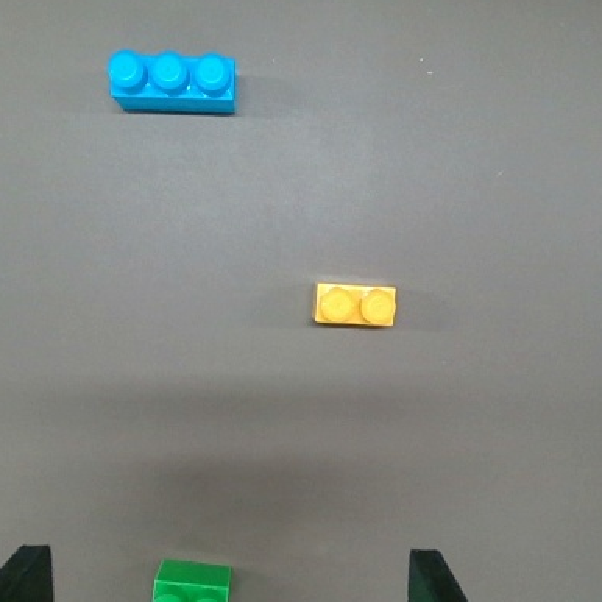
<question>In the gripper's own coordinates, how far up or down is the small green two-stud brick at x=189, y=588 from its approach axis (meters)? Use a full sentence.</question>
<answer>In the gripper's own frame, the vertical correction needed to align with the small green two-stud brick at x=189, y=588 is 0.178 m down.</answer>
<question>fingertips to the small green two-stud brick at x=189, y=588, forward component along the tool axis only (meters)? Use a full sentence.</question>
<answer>Only counting the approach direction, the small green two-stud brick at x=189, y=588 is forward of the fingertip plane by 0.321 m.</answer>
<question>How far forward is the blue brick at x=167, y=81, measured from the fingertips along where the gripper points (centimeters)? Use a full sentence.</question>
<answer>The axial distance from the jaws to the blue brick at x=167, y=81 is 30.5 cm.</answer>
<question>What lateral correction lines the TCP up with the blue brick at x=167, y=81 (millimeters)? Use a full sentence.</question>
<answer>Lining my fingers up with the blue brick at x=167, y=81 takes a sideways move of 68 mm to the left.</answer>
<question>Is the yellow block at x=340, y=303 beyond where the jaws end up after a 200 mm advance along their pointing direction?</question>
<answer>Yes</answer>
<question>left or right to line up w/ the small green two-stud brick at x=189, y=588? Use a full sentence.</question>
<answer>Relative to the gripper, the small green two-stud brick at x=189, y=588 is on the left.</answer>
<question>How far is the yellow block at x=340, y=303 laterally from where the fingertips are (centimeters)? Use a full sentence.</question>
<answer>The off-center distance of the yellow block at x=340, y=303 from the gripper centerline is 6.3 cm to the right.</answer>
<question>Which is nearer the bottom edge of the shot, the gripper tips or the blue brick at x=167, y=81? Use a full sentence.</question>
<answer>The gripper tips are closer to the bottom edge than the blue brick at x=167, y=81.</answer>
